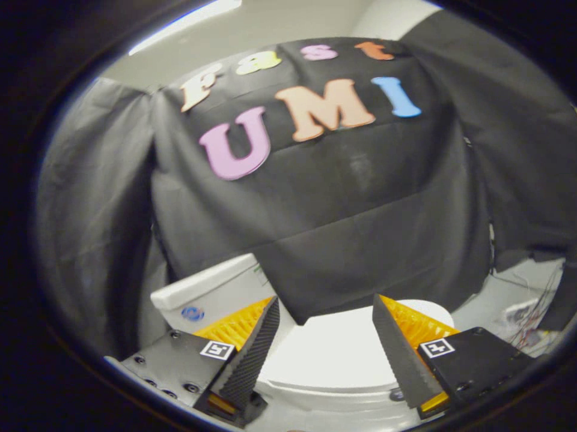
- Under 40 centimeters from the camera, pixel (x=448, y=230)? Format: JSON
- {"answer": false}
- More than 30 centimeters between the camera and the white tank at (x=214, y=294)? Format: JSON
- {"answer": true}
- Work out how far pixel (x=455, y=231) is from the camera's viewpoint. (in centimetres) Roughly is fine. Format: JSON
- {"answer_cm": 63}
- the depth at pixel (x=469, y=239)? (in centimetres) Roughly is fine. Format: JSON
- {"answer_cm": 62}
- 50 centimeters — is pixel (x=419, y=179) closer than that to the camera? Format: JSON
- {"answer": false}
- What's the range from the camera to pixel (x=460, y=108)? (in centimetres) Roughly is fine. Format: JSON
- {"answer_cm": 57}
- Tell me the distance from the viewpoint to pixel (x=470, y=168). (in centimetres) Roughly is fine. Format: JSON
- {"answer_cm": 61}
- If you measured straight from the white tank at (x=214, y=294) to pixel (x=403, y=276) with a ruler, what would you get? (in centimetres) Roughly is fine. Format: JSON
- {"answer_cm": 71}
